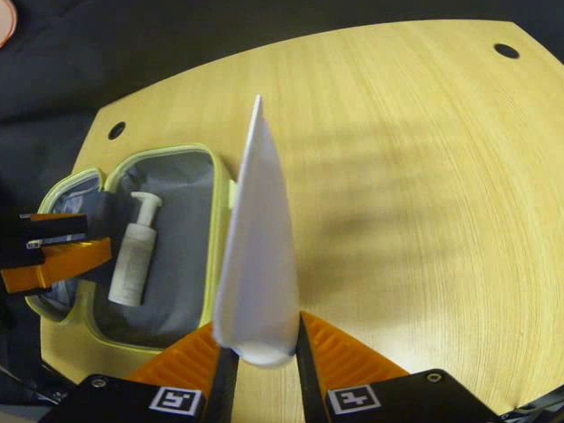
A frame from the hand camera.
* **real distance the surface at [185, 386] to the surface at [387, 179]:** 13.7 inches
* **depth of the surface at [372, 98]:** 16.2 inches
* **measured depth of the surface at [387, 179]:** 14.1 inches
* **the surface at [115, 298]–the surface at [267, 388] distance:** 9.6 inches
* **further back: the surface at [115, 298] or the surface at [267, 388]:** the surface at [115, 298]
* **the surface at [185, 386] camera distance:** 3.0 inches
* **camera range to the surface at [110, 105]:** 26.1 inches
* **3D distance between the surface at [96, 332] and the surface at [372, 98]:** 22.7 inches
